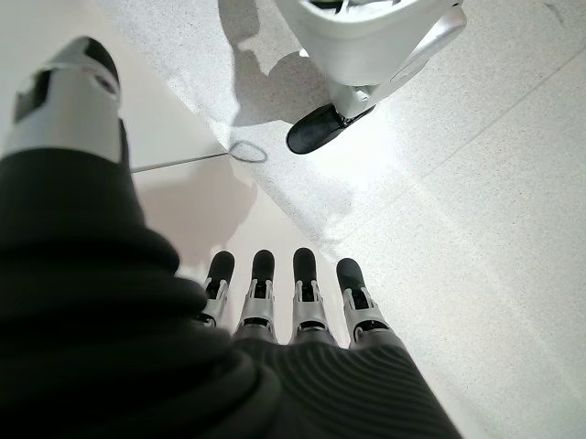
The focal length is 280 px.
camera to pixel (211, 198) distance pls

28.4 cm

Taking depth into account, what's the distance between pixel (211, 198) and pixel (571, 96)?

68.0 cm

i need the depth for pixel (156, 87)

40.5 cm

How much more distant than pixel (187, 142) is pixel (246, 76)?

17.6 cm

